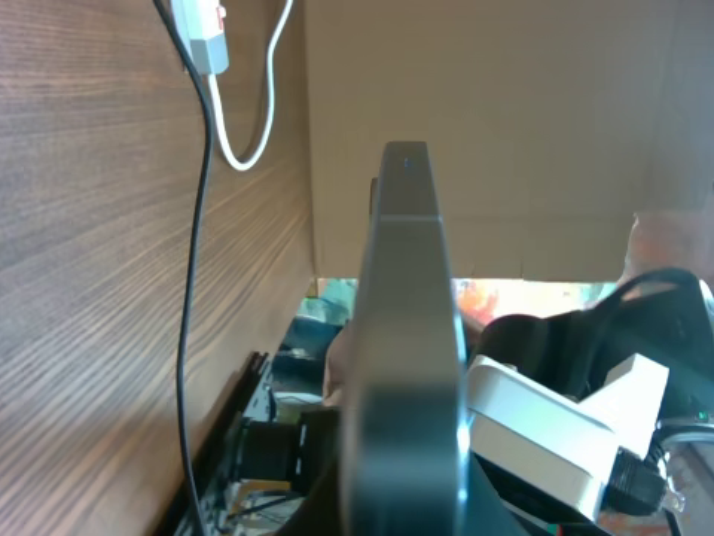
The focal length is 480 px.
Which is closer: point (525, 185), point (203, 434)?
=> Point (203, 434) sits closer.
What's the z-distance of point (507, 224) from the camera? Answer in centimeters.
=> Approximately 93.8 cm.
What distance is point (113, 364) from the camera at? Answer in centimeters.
=> The depth is 36.0 cm.
Need depth of point (140, 374) from the camera. Answer in centimeters.
=> It's roughly 39.5 cm from the lens.
Point (704, 42) and point (243, 195): which one is nearer to the camera?
=> Point (243, 195) is the nearer one.
